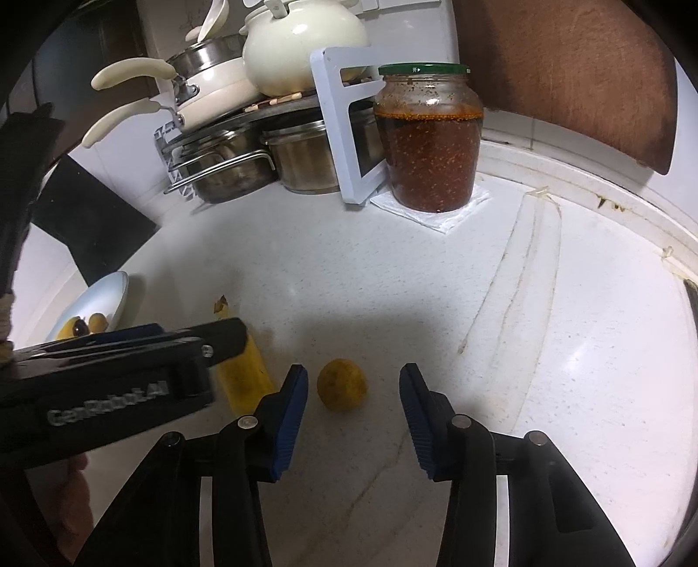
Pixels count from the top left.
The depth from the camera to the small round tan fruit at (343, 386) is 13 centimeters.
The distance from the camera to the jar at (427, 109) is 17 centimeters.
